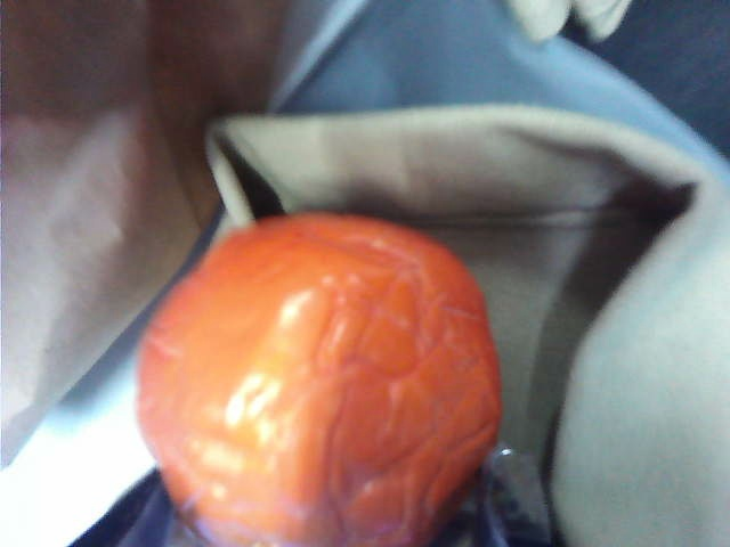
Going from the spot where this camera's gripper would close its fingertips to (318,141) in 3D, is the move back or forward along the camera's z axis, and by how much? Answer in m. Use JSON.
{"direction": "forward", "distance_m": 0.035}

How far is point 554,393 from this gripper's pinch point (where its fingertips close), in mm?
68

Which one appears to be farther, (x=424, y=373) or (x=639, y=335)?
(x=639, y=335)

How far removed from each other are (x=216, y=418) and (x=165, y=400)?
0.013 m

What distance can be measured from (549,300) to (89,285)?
0.120 m

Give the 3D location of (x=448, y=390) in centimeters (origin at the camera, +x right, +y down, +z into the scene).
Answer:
(1.3, 2.0, 8.8)

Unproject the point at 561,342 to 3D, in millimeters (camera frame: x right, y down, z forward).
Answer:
(49, 18, 135)

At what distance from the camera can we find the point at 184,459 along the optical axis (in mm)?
81

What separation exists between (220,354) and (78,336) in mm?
82

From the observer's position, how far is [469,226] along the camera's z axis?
0.146m

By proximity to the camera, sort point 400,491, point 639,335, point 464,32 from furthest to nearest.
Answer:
1. point 464,32
2. point 639,335
3. point 400,491

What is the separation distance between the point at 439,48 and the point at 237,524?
0.134 m

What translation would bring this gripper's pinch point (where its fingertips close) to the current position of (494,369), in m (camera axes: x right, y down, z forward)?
(0.032, -0.019, 0.001)

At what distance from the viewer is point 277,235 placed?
0.319 feet

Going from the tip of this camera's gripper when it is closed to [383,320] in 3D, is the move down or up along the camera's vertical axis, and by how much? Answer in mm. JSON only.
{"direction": "up", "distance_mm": 29}

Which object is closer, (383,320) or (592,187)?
(383,320)

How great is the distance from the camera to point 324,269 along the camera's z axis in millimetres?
87

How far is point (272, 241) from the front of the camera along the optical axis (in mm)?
96

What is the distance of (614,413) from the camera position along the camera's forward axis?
0.114 m

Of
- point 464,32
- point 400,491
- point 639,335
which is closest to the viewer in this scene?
point 400,491

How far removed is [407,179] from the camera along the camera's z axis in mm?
132

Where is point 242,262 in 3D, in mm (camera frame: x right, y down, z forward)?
(-23, -2, 93)

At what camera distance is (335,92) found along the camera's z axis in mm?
166

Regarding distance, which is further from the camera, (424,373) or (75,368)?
(75,368)

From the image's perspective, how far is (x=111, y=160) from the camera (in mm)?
125

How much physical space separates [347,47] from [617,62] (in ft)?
0.256

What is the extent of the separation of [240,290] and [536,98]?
10.0 cm
